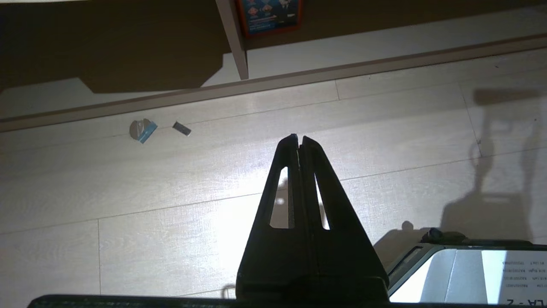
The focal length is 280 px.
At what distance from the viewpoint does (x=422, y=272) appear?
38.5 cm

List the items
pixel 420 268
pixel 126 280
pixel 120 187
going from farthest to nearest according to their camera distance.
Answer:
pixel 120 187, pixel 126 280, pixel 420 268

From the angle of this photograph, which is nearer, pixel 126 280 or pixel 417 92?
pixel 126 280

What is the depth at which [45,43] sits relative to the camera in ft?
2.163

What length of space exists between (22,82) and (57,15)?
0.182 m

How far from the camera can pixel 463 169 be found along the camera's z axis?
65.5 cm

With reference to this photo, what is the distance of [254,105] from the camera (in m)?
0.696

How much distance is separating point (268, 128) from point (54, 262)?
1.914 feet

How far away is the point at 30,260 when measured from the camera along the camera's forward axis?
64.0cm

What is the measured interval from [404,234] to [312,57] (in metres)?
0.455

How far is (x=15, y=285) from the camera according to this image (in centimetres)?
63.1

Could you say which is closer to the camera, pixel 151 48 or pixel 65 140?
pixel 151 48

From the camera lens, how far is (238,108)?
695 millimetres

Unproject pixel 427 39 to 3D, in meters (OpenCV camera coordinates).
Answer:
(0.351, -0.272, 0.635)

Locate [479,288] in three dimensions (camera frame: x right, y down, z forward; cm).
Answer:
(27.9, 17.9, 37.7)

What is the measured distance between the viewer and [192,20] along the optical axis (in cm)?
65.6

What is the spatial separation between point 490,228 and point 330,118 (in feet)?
1.442

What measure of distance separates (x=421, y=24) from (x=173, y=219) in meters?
0.732

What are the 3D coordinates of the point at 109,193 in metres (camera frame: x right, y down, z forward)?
(-0.395, 0.085, 0.663)

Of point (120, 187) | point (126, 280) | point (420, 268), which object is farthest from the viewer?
point (120, 187)

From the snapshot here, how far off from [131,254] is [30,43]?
55.6 cm

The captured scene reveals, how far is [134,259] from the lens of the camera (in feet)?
2.078
